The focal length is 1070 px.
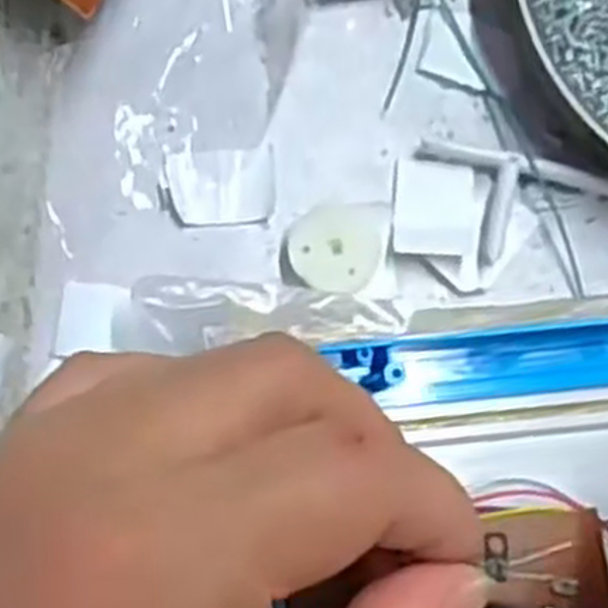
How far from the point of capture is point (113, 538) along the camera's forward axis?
5.86 inches

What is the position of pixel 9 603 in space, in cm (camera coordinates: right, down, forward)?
(-4.2, 4.3, 15.0)

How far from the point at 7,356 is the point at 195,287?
52 mm

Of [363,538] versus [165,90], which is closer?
[363,538]

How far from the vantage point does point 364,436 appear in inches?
6.68

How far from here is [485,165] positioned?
11.31 inches

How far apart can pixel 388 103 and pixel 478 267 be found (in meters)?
0.051

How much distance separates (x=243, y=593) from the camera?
0.153 m

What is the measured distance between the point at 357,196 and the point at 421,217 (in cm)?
1.8

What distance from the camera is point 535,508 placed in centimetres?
24.2

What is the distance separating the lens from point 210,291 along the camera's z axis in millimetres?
252

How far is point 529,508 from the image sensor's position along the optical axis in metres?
0.242

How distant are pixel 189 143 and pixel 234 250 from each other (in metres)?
0.031

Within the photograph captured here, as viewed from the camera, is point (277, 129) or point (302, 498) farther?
point (277, 129)

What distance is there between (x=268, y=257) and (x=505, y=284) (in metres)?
0.062

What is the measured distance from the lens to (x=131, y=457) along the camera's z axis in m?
0.161

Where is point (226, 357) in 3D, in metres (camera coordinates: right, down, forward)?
(-0.014, 0.009, 0.185)

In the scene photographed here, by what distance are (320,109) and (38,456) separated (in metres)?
0.152

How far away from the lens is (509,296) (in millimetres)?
284

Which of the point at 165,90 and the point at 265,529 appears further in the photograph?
the point at 165,90

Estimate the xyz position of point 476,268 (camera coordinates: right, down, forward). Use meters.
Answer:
(0.044, -0.009, 0.284)
